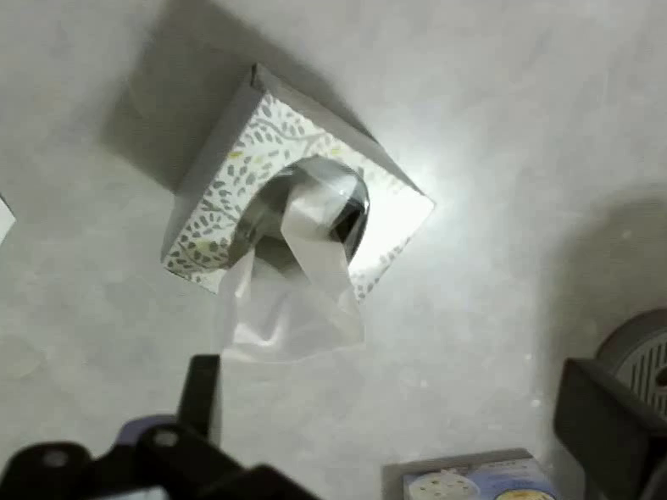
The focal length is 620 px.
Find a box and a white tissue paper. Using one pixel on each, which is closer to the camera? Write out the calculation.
Box: at (494, 484), depth ≈ 57.2 cm
White tissue paper: at (287, 310), depth ≈ 31.1 cm
Depths: 31.1 < 57.2
Answer: white tissue paper
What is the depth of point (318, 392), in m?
0.556
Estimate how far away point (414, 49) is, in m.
0.431
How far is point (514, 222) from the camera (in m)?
0.489
